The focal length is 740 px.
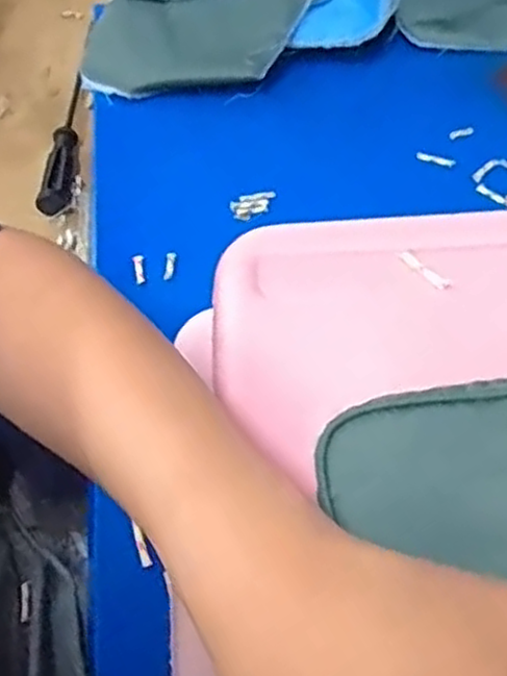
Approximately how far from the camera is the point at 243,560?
0.744 ft

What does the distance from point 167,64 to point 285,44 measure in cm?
10.6

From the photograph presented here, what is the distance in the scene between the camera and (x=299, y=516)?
0.24 m

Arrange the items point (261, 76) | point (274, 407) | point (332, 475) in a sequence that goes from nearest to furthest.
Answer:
point (332, 475), point (274, 407), point (261, 76)

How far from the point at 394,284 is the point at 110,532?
214 mm

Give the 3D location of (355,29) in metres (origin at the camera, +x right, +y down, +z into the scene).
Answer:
(0.090, -0.273, 0.643)

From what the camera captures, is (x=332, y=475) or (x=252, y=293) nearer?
(x=332, y=475)

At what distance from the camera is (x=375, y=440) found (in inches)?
12.24

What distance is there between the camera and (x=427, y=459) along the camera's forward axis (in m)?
0.30

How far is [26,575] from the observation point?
503 mm

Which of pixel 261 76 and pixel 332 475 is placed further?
pixel 261 76

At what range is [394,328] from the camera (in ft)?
1.16

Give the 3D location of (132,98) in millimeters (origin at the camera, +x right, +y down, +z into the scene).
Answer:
(-106, -210, 625)

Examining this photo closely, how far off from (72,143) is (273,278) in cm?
34.2

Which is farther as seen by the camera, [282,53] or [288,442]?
[282,53]

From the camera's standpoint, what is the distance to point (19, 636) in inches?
19.12

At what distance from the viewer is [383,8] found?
648mm

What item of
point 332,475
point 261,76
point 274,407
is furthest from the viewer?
point 261,76

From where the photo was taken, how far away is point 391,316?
0.35m

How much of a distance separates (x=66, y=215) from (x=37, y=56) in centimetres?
21.9

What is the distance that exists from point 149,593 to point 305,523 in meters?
0.20

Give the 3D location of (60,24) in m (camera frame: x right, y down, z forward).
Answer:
(-0.200, -0.326, 0.726)

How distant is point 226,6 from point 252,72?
0.242ft
